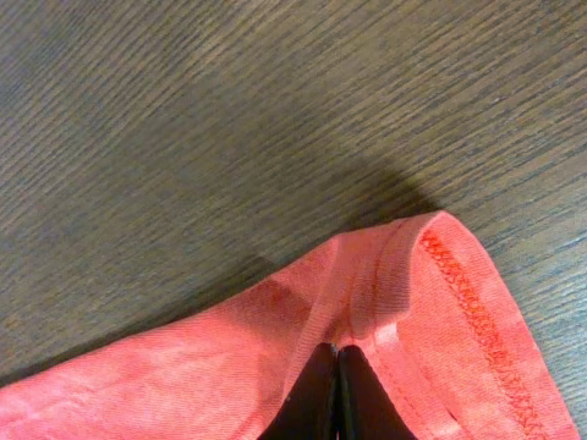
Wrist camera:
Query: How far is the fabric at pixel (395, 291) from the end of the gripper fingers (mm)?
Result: 25 millimeters
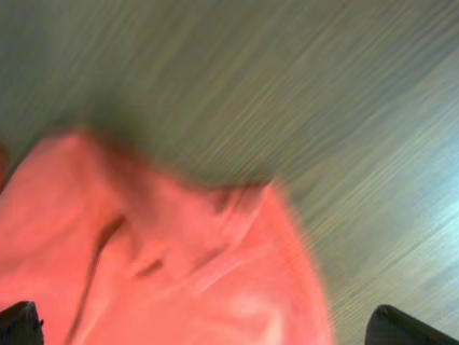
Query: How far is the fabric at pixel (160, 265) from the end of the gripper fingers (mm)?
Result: 191 millimeters
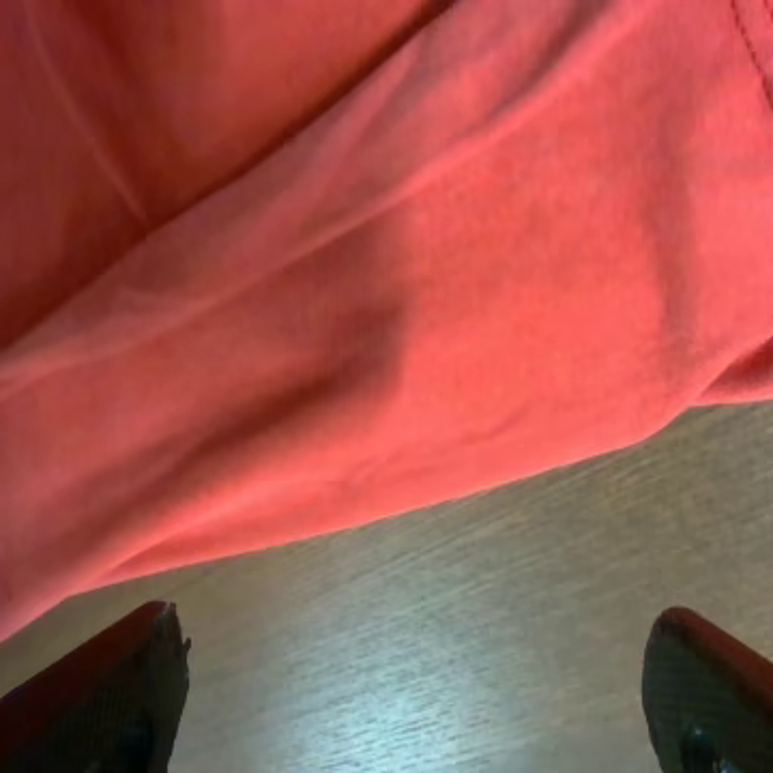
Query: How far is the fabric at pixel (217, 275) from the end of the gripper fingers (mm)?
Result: 145 millimeters
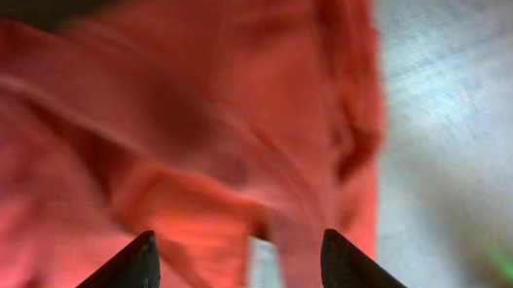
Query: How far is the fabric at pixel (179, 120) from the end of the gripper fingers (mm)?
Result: 50 millimeters
